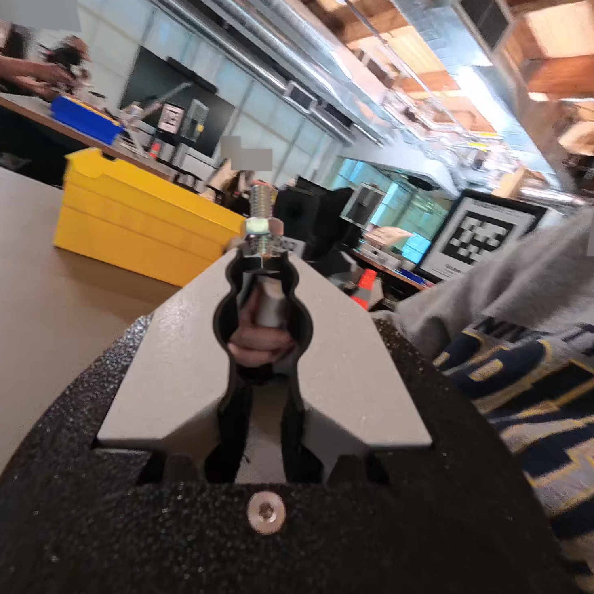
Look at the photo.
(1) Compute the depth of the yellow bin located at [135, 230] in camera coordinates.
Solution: 36.2 cm
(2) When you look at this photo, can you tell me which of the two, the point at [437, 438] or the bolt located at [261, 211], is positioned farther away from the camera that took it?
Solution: the bolt located at [261, 211]
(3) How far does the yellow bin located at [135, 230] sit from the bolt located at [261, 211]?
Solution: 29.3 cm
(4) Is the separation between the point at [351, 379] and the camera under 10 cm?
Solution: yes
